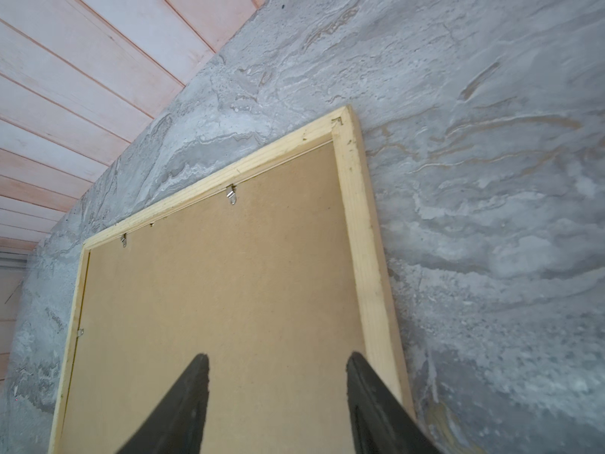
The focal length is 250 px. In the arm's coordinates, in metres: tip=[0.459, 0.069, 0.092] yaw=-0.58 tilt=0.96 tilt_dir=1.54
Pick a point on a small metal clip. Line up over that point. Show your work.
Small metal clip: at (230, 188)
Spot straight below the gripper: (346, 345)
Gap right in the image: about -0.098 m
Gap up in the image: about 0.119 m
Image right, in the arm's axes = (cos(yaw), sin(yaw)) = (cos(-0.58), sin(-0.58)) = (0.836, -0.548)
Image up, in the arm's axes = (-sin(yaw), cos(yaw)) = (0.548, 0.836)
Move = gap right * image right + gap up * image up = -0.098 * (0.836, -0.548) + 0.119 * (0.548, 0.836) = (-0.017, 0.153) m
Target = tip + move = (0.459, 0.069) + (-0.017, 0.153) = (0.442, 0.222) m
Distance to move = sqrt((-0.017)^2 + 0.153^2) = 0.154 m
Lined up already (within 0.02 m)? 0.154 >= 0.02, so no
